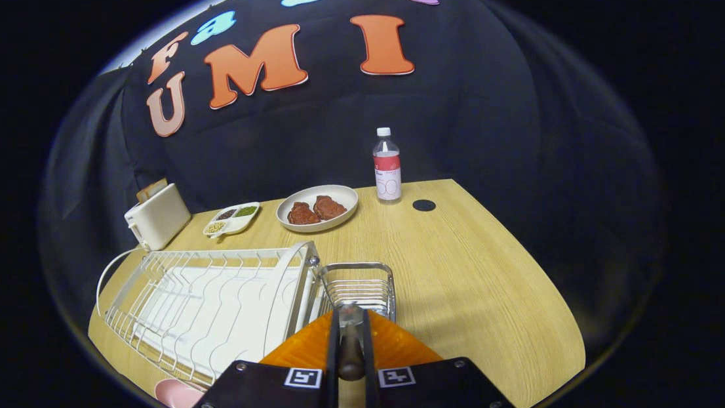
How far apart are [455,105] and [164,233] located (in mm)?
922

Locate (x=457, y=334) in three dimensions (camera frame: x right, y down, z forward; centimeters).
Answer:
(10.5, 15.3, 16.9)

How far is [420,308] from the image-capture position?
0.702 feet

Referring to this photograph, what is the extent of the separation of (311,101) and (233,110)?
256 mm

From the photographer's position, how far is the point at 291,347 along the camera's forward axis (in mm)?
78

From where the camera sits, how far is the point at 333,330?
0.099 m

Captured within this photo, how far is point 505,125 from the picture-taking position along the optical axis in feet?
1.708

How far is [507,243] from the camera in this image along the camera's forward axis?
29.4 centimetres

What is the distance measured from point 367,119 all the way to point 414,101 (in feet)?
0.480

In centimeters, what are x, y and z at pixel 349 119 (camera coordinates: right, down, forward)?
(-3.1, -26.9, 54.9)

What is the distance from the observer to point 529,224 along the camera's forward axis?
2.211ft

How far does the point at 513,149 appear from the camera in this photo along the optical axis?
1.824ft

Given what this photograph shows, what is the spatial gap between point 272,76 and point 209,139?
32.5 cm

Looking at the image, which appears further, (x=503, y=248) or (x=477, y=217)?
(x=477, y=217)

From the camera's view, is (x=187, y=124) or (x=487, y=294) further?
(x=187, y=124)

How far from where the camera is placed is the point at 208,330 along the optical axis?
0.602 feet

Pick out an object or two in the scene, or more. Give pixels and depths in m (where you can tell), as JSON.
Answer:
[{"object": "toaster", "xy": [157, 215]}, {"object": "bottle", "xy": [387, 165], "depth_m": 0.433}, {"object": "spoon", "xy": [351, 347]}, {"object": "orange plate", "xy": [405, 345], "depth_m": 0.083}, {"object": "table", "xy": [480, 275], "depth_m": 0.245}, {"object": "dish rack", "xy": [212, 302], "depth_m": 0.232}]

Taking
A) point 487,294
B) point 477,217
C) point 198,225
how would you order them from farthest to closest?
point 198,225 > point 477,217 > point 487,294
